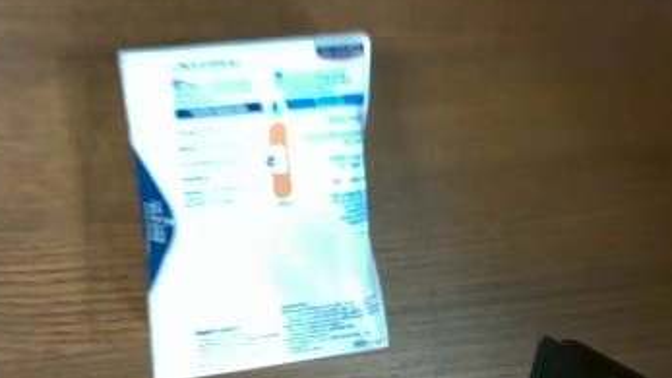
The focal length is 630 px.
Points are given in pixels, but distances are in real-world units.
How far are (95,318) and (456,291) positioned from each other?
0.481ft

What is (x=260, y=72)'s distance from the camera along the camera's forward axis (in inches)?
7.65

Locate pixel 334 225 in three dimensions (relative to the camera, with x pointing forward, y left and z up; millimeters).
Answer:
(206, 1, -11)

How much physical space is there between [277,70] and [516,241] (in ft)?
0.46

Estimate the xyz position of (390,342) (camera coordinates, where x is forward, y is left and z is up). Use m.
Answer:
(0.270, -0.021, -0.062)

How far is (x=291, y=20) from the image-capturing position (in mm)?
240

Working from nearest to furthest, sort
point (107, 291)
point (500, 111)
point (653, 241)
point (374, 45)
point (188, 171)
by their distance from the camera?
point (188, 171) → point (107, 291) → point (374, 45) → point (500, 111) → point (653, 241)

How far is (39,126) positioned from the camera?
21.4cm

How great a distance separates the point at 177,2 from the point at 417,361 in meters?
0.17

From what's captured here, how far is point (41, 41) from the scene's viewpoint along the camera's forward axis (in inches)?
8.29

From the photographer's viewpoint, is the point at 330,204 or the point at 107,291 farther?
the point at 107,291

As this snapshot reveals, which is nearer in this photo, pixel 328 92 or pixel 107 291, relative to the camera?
pixel 328 92

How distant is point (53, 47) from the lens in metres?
0.21

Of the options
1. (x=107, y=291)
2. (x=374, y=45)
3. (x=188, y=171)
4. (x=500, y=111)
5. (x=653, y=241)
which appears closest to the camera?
(x=188, y=171)

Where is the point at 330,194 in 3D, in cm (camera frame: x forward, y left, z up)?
(20.4, 0.2, -0.2)

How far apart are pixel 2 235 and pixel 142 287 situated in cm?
5.4

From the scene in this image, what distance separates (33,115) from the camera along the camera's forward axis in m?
0.21

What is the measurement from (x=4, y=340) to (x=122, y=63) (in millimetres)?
114

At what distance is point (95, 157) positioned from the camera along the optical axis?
0.728ft

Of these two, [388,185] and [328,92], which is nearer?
[328,92]

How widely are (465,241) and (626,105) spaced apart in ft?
0.32

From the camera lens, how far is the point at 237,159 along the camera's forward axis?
0.20 m

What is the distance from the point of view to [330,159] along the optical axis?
0.20m
